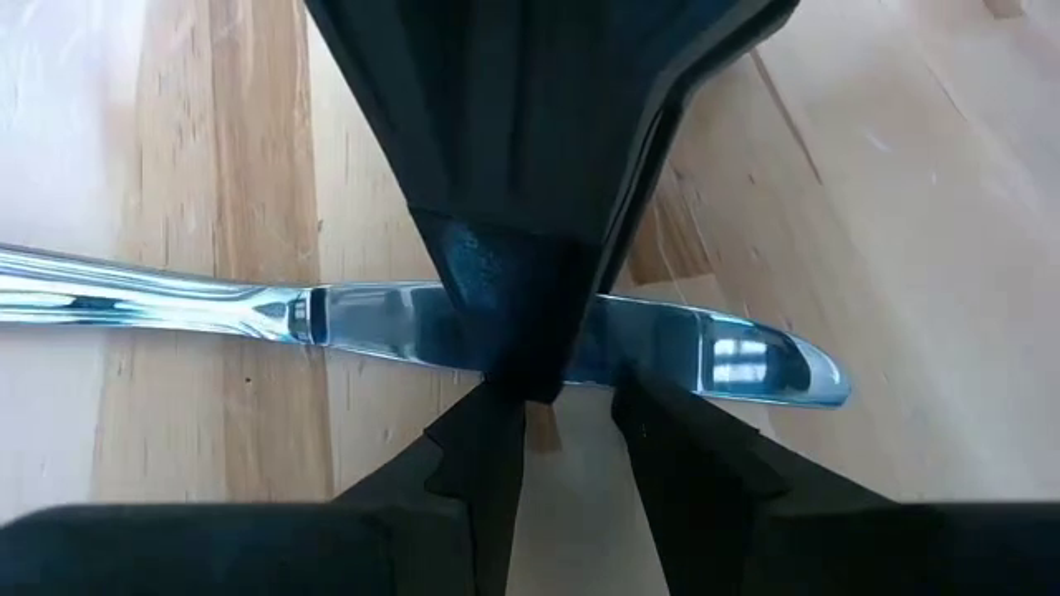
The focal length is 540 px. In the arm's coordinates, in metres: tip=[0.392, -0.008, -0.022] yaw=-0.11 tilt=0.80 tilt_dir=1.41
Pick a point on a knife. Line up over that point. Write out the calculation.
Knife: pixel (664, 351)
Spot straight below the gripper: (582, 392)
Error right in the picture ~ 0.016 m
Error up in the picture ~ 0.008 m
Picture right, in the arm's axes = (cos(yaw), sin(yaw)) = (cos(-0.11), sin(-0.11)) = (0.994, -0.110)
Picture up, in the arm's axes = (-sin(yaw), cos(yaw)) = (0.110, 0.994)
Move = error right * picture right + error up * picture up = 0.016 * (0.994, -0.110) + 0.008 * (0.110, 0.994) = (0.017, 0.006) m
Target = tip + move = (0.392, -0.008) + (0.017, 0.006) = (0.409, -0.002) m
Distance to move = sqrt(0.017**2 + 0.006**2) = 0.018 m
Lined up to begin with (within 0.02 m)? 0.018 < 0.02, so yes
